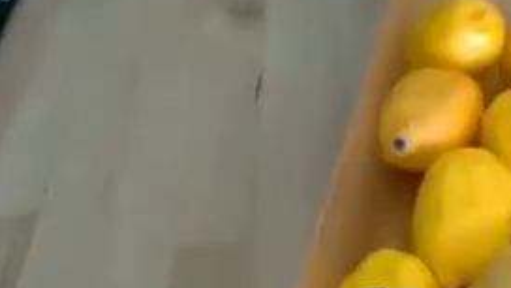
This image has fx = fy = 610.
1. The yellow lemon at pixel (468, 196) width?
5.7 centimetres
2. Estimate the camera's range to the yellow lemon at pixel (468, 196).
27.3 centimetres
